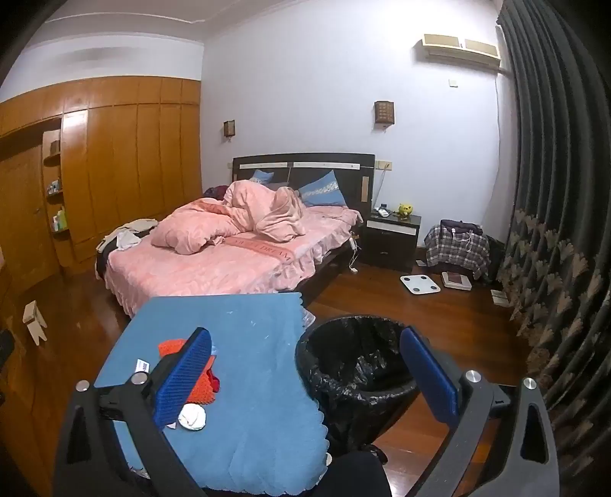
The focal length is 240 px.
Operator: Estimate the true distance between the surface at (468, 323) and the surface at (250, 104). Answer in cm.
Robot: roughly 342.5 cm
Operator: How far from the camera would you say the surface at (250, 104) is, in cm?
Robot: Its depth is about 260.6 cm.
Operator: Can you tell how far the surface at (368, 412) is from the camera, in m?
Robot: Estimated at 0.378 m.
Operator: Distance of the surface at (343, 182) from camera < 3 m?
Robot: yes
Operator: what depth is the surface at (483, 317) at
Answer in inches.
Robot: The depth is 52.6 in.
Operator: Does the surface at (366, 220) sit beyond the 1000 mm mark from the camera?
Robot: yes
